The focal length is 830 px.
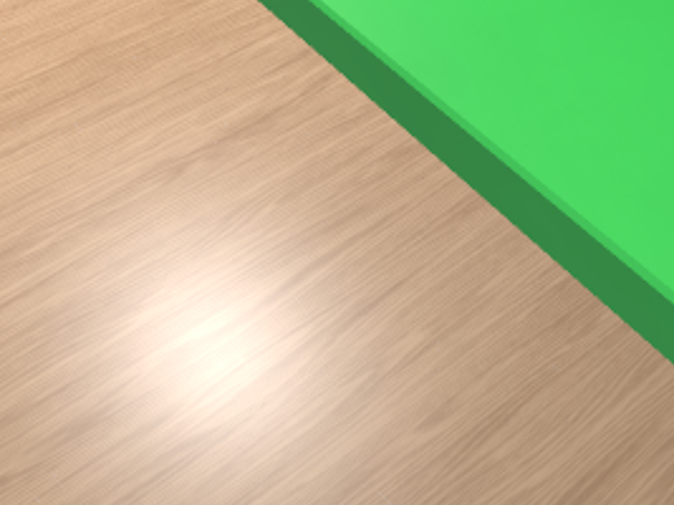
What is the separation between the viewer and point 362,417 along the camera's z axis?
1.156 m

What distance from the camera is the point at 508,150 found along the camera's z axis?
255 millimetres

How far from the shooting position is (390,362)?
1.199 metres

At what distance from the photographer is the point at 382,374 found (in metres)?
1.189

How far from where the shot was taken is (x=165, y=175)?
1471 mm

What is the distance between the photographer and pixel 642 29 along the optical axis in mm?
281

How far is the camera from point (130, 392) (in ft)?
4.049

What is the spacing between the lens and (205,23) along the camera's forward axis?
1.702 m
